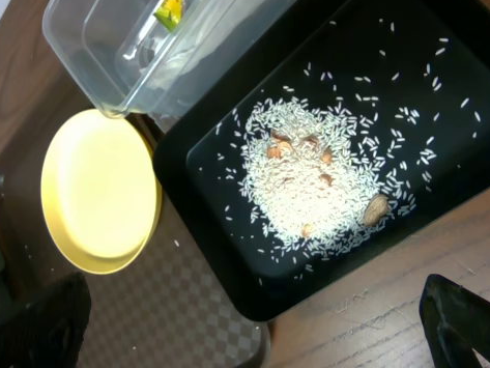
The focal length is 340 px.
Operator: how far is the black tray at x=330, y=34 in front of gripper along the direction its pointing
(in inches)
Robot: 9.4 in
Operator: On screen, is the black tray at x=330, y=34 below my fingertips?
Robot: no
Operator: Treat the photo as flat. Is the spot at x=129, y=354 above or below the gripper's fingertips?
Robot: below
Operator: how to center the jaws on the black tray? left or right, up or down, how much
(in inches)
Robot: right by 2.6 in, up by 2.6 in
